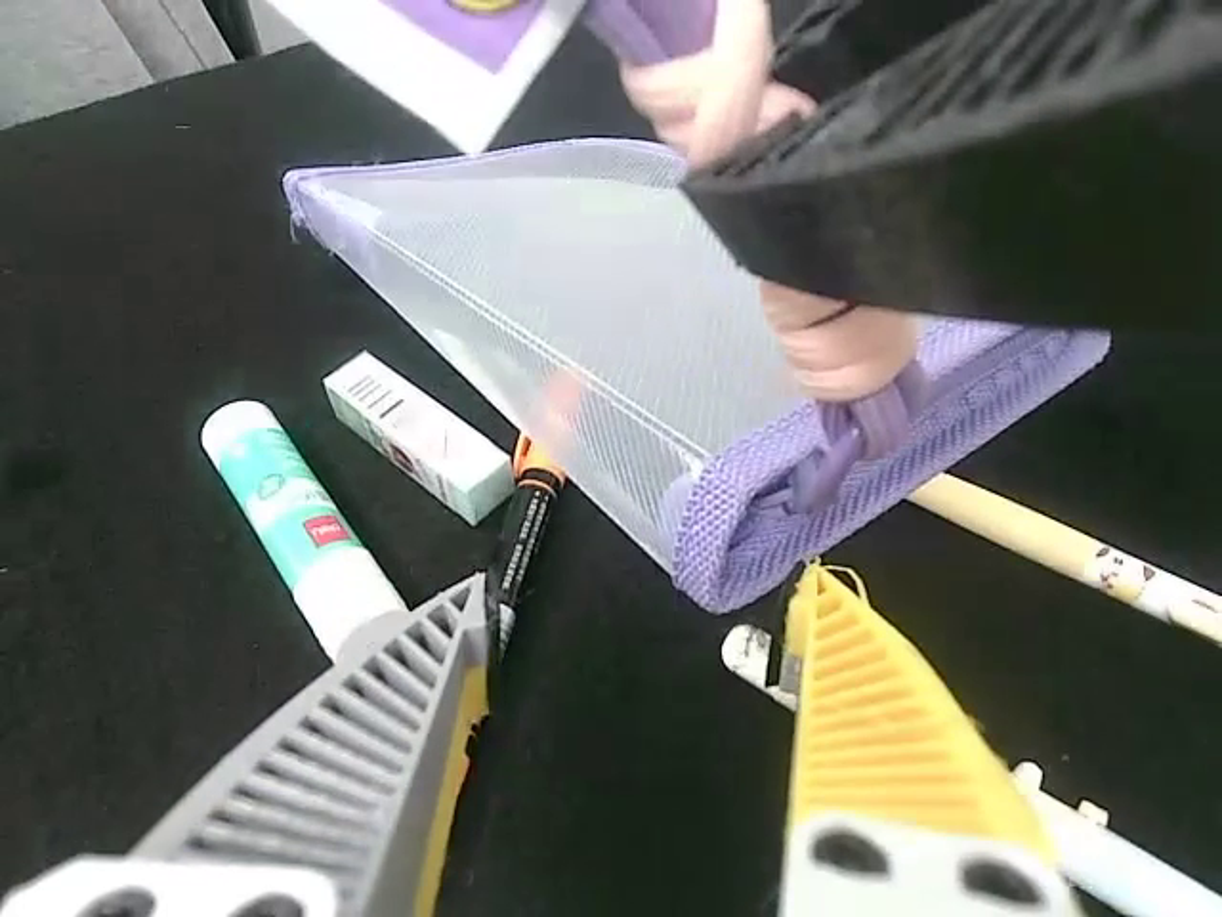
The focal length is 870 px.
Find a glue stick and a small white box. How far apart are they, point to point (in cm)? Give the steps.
Glue stick: at (289, 512), depth ≈ 20.8 cm
Small white box: at (417, 436), depth ≈ 22.6 cm
Gap in the image plane ≈ 3.3 cm
Depth gap = 22.6 - 20.8 = 1.8 cm
Distance = √(gap in the image plane² + depth gap²) = √(3.3² + 1.8²) = 3.8 cm
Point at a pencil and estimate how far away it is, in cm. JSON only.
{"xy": [1051, 545], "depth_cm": 21.8}
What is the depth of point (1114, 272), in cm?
6.3
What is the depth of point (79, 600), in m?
0.220
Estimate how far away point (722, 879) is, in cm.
17.7
